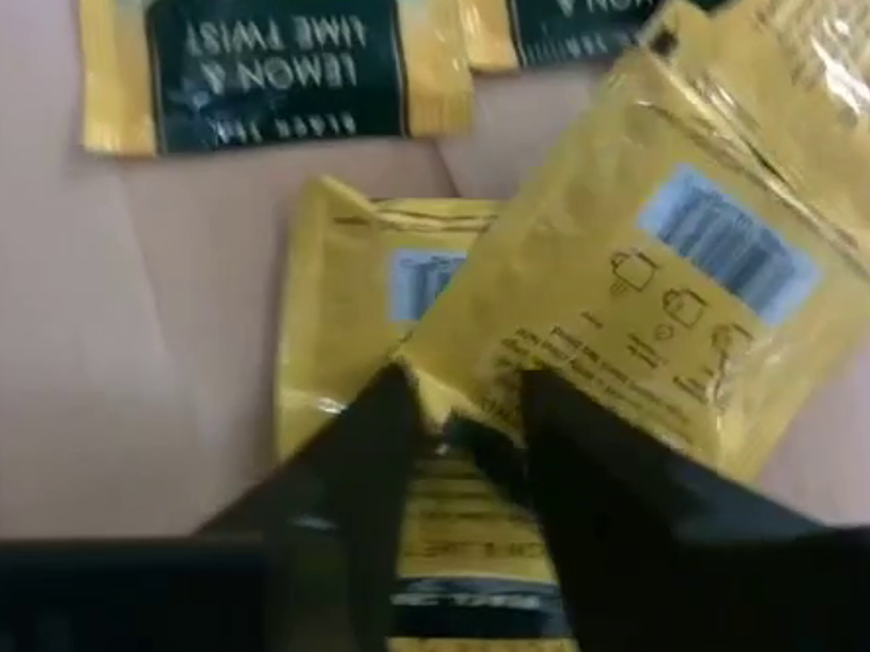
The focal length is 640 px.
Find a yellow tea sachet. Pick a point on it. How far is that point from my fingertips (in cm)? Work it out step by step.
Where the fingertips would meet: at (477, 403), depth: about 10.9 cm
Yellow tea sachet: at (657, 279), depth: about 8.9 cm
Ahead = object depth - fingertip depth = 8.9 - 10.9 = -2.0 cm
Right of the fingertips: about 2.3 cm
Down from the fingertips: about -2.1 cm
Total distance = sqrt(ahead^2 + right^2 + down^2) = sqrt((-2.0)^2 + 2.3^2 + (-2.1)^2) = 3.7 cm
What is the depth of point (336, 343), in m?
0.09
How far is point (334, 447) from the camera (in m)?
0.07
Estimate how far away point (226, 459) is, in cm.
9.5
